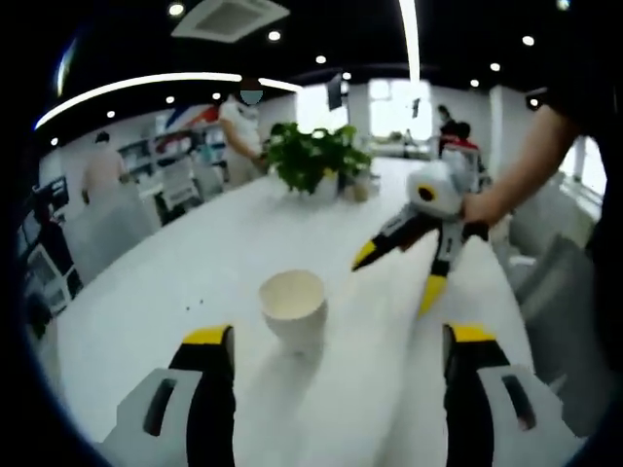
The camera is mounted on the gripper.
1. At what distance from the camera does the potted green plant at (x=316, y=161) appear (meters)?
0.636 meters
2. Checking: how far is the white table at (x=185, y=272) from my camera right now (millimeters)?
415 millimeters
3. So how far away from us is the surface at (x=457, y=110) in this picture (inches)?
138.9 inches
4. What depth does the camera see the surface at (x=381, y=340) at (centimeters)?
26.5 centimeters
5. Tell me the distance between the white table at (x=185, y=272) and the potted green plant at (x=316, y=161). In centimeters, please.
51.1 centimeters
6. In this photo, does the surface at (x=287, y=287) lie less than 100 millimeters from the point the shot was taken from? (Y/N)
N
